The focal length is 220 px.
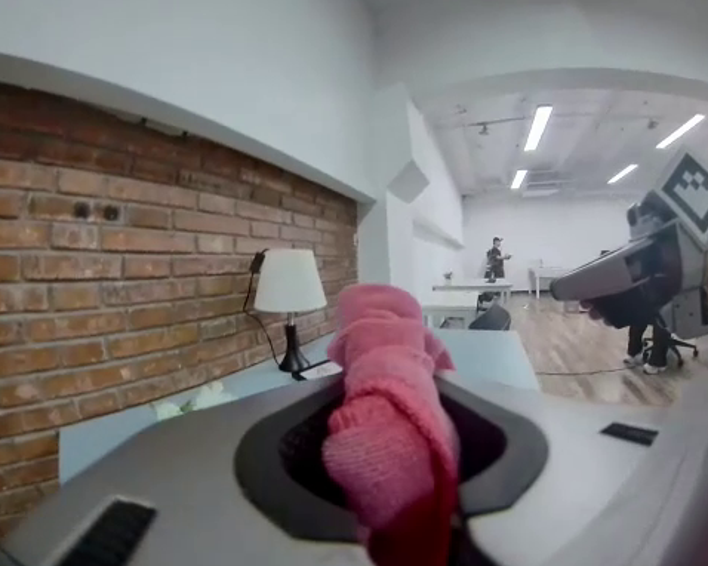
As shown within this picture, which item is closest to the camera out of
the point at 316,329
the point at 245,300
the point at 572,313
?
the point at 245,300

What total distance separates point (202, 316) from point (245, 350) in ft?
0.586

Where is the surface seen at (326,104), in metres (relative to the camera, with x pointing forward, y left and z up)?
(0.747, 0.125, 0.721)

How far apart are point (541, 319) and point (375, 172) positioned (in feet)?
12.480

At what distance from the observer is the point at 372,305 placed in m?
0.106

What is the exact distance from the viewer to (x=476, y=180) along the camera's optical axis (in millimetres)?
4360

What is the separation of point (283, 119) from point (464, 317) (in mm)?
1445

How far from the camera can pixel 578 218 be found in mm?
3518

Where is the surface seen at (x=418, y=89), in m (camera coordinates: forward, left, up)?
(1.024, -0.369, 1.160)

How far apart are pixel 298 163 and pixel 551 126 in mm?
3900

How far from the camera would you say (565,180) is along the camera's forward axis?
336.7cm

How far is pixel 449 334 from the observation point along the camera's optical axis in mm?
893

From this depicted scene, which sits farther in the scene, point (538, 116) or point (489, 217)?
point (489, 217)

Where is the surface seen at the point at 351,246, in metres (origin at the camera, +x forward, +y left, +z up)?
(1.197, 0.013, 0.197)

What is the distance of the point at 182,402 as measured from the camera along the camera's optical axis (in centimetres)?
44.9

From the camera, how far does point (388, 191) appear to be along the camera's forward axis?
1.150 metres

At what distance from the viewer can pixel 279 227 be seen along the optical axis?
30.73 inches

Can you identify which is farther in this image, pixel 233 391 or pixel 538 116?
pixel 538 116

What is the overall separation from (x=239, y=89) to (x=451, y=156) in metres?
4.103

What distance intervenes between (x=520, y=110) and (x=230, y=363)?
148.62 inches

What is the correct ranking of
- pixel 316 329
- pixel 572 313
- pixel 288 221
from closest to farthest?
pixel 288 221 → pixel 316 329 → pixel 572 313

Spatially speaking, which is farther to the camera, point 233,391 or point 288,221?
point 288,221

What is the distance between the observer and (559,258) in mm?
3870
